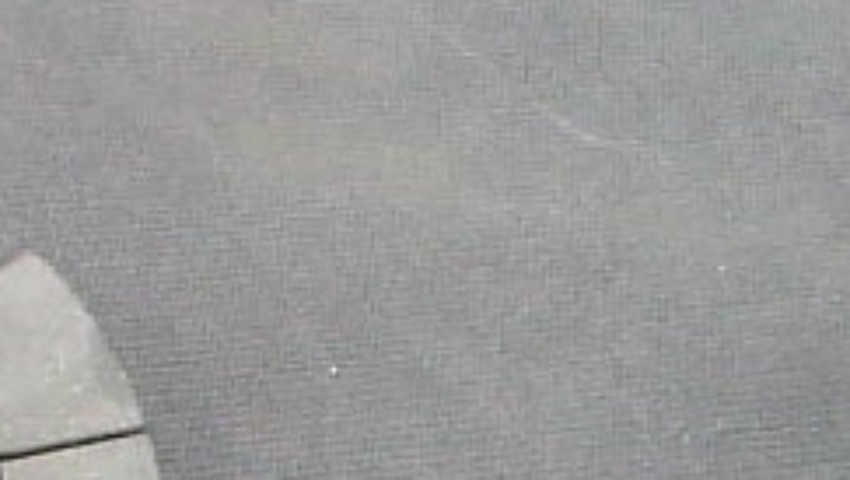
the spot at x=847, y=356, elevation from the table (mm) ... 0
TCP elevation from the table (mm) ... 198
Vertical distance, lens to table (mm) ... 315
